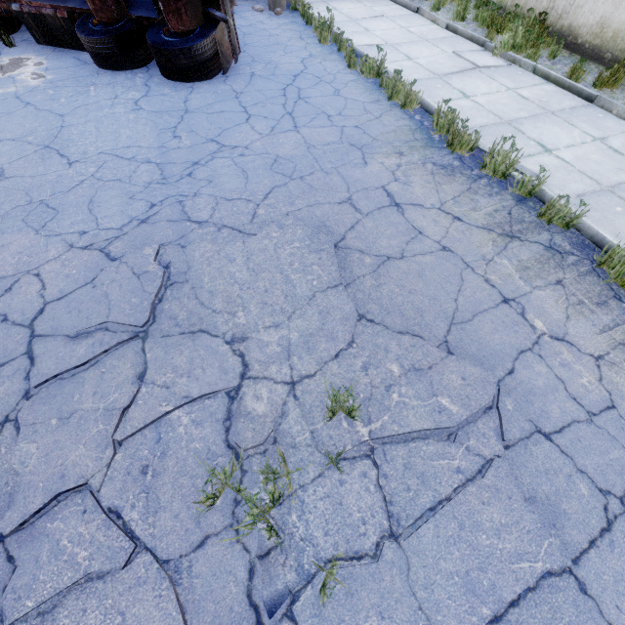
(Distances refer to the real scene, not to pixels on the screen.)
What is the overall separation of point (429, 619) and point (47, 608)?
2230 millimetres

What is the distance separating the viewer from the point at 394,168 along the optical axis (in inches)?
176

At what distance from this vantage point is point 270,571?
1.93 meters

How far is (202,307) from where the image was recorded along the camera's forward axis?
306 centimetres

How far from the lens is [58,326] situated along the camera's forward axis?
2910mm

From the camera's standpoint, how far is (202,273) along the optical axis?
3260mm

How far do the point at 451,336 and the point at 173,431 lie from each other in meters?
2.50

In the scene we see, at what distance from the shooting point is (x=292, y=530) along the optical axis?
6.70ft

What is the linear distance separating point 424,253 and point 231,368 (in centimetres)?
241

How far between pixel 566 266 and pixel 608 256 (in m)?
0.35

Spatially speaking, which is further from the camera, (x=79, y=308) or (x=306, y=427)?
(x=79, y=308)

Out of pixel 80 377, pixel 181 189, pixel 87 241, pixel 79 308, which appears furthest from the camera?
pixel 181 189

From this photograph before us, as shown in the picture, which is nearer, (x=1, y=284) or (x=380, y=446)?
(x=380, y=446)

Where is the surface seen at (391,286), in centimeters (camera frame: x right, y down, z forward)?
(82, -27, 324)

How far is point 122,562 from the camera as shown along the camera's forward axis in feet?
6.32

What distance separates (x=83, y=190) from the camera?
13.3 ft

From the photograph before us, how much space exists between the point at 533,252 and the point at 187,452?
4.03 metres

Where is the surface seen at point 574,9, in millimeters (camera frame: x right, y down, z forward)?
(5854, -6769, 6977)

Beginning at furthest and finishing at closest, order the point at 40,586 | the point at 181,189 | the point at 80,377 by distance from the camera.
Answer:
the point at 181,189, the point at 80,377, the point at 40,586

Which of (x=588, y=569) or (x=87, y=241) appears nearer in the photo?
(x=588, y=569)

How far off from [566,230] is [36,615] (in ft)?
18.9

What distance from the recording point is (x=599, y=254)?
3.55 meters

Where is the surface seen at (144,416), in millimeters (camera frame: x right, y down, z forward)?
(-1276, 788, 2367)
